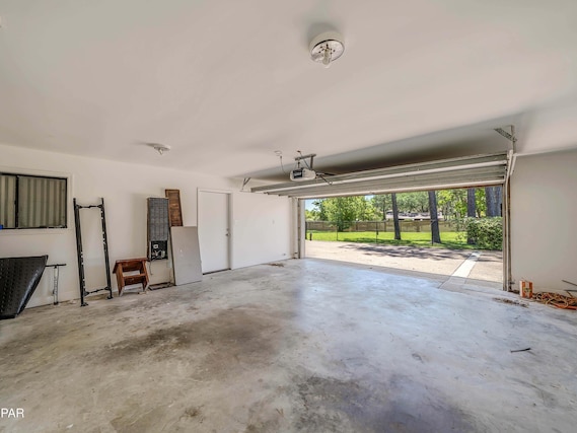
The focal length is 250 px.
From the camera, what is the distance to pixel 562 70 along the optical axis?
1997mm

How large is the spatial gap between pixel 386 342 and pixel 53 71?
395cm

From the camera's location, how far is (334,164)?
5235 millimetres

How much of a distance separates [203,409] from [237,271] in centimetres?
468

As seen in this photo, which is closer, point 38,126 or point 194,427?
point 194,427

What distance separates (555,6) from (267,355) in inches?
125

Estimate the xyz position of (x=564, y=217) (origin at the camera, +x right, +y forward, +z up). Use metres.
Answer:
(4.53, 4.33, -0.02)

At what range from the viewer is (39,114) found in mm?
2503

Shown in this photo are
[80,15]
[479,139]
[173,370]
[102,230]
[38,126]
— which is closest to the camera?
[80,15]

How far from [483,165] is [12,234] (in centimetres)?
719

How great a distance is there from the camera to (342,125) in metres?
3.05

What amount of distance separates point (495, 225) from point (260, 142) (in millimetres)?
11348

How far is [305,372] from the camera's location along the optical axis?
7.16 ft

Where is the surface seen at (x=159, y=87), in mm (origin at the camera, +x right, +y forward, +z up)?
(-1141, 2114, 1135)

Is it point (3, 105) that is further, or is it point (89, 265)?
point (89, 265)

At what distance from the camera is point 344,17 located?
1.44 m

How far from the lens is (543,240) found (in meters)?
4.48

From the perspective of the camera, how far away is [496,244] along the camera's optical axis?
10.6 meters

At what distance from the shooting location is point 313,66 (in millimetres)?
1882

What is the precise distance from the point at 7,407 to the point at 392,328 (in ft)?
11.9

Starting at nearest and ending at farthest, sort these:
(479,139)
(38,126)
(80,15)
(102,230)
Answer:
(80,15) < (38,126) < (479,139) < (102,230)

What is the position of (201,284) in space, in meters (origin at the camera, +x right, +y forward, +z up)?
(-1.84, 5.07, -1.42)

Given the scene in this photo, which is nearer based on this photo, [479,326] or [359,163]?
[479,326]
